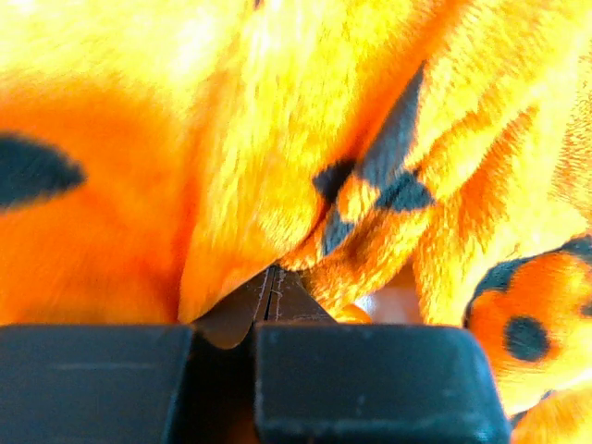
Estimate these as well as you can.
Input: What's the distance to the surface at (129, 37) from the camera position?
Options: 53 millimetres | 92 millimetres
Output: 92 millimetres
Input: Is the surface at (441, 173) less than 50 millimetres from the camera?
Options: Yes | No
Output: No
Input: What's the spatial distance between the surface at (39, 166) and the surface at (460, 55)?
Options: 117 millimetres | 79 millimetres
Output: 117 millimetres
Input: How far from the camera would you say the surface at (238, 107) is?
Options: 57 millimetres | 97 millimetres
Output: 97 millimetres
